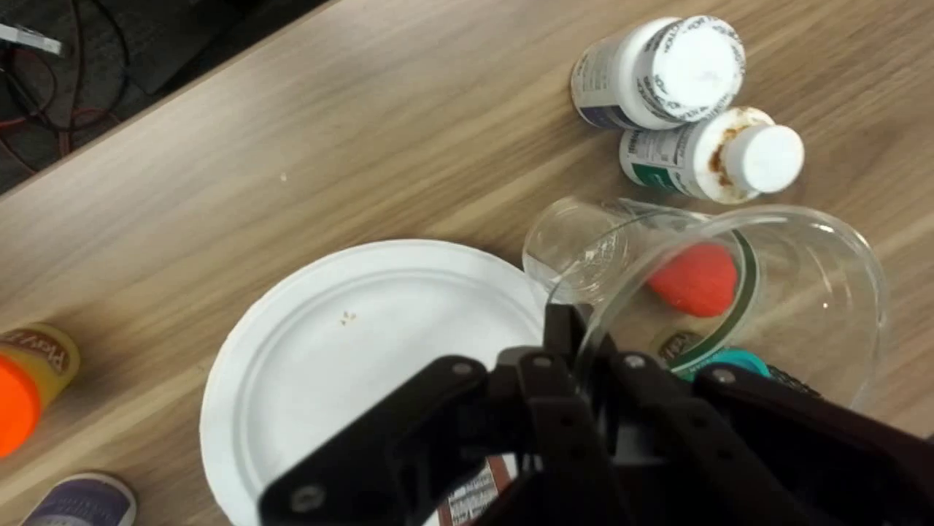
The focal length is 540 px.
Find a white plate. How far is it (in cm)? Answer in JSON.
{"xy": [397, 304], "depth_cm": 30.0}
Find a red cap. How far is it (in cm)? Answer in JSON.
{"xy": [20, 406], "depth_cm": 23.0}
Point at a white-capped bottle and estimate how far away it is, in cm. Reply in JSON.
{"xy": [657, 77], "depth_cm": 20.8}
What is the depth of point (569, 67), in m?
0.284
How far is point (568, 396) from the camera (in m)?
0.109
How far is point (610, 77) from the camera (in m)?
0.235
